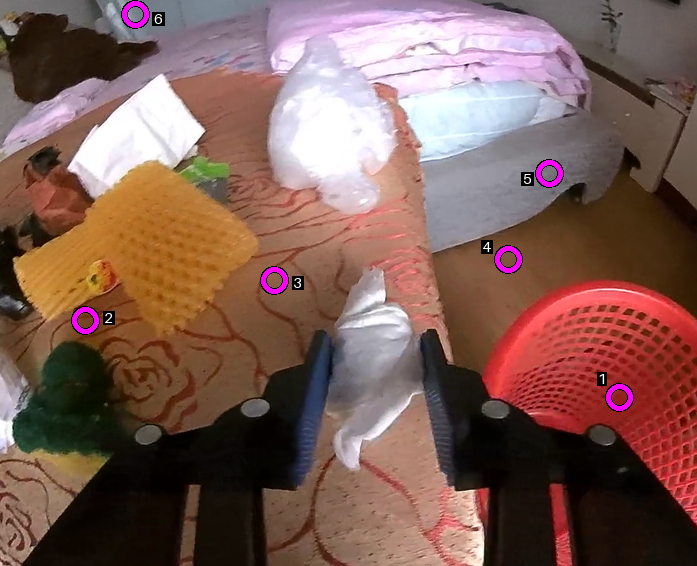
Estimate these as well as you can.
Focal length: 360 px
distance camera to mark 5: 839 mm.
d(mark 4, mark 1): 735 mm.
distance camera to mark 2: 158 mm.
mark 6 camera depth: 2304 mm.
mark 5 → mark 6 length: 3823 mm.
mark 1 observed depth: 241 mm.
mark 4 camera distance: 927 mm.
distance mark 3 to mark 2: 113 mm.
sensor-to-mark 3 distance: 168 mm.
